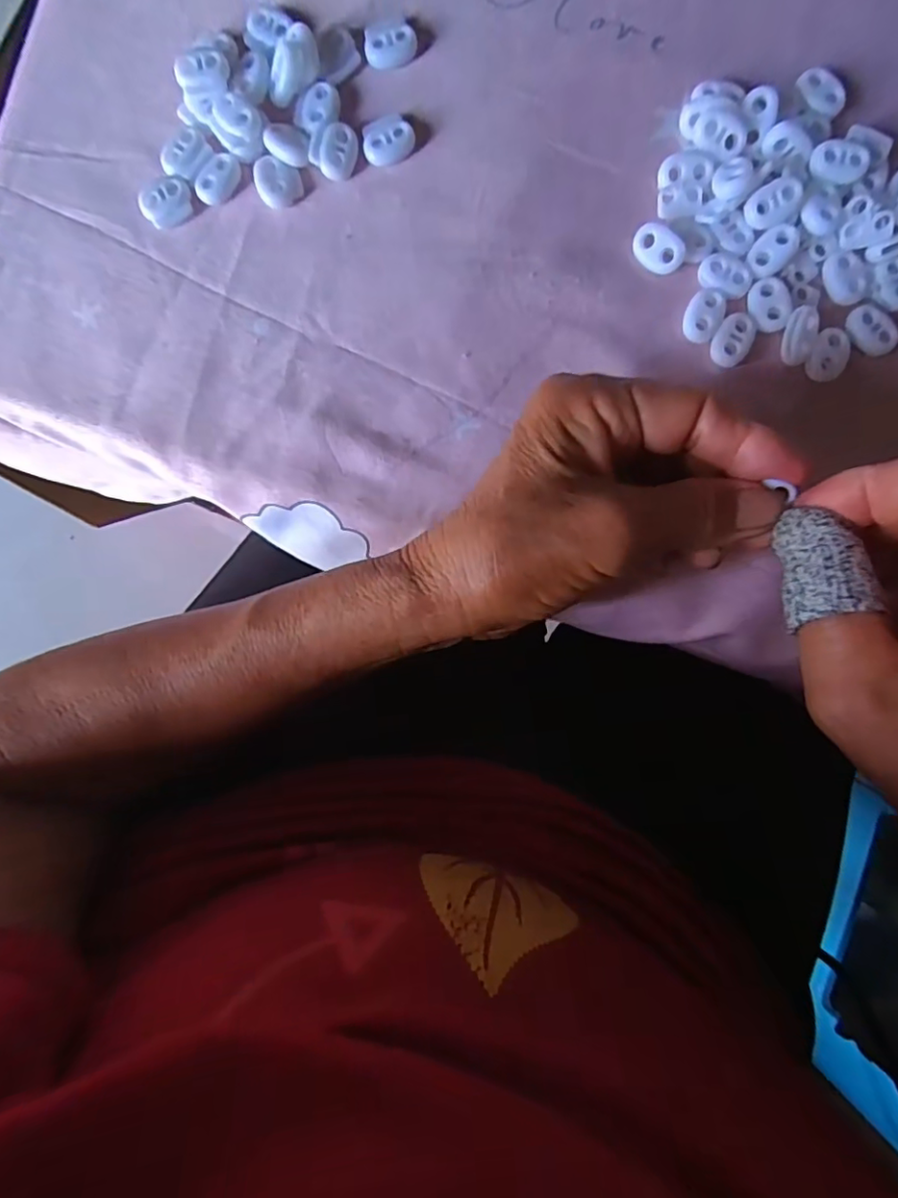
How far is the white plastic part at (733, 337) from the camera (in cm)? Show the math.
Edge pixels: (749, 315), (717, 366)
Actual span ~ 2.5 cm
Span in the image = sqrt((749 - 717)**2 + (366 - 315)**2) = 60 px
Focal length ~ 580 px
Distance = focal length * actual span / span in the image = 580 * 2.5 / 60 = 24.2 cm
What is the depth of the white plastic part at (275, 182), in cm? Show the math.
Edge pixels: (272, 155), (272, 209)
Actual span ~ 2.3 cm
Span in the image = 209 - 155 = 54 px
Distance = focal length * actual span / span in the image = 580 * 2.3 / 54 = 24.7 cm
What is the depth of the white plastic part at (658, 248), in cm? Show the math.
Edge pixels: (631, 248), (685, 248)
Actual span ~ 2.3 cm
Span in the image = 685 - 631 = 54 px
Distance = focal length * actual span / span in the image = 580 * 2.3 / 54 = 24.7 cm
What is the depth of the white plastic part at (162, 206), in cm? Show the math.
Edge pixels: (138, 203), (193, 203)
Actual span ~ 2.4 cm
Span in the image = 193 - 138 = 55 px
Distance = focal length * actual span / span in the image = 580 * 2.4 / 55 = 25.3 cm
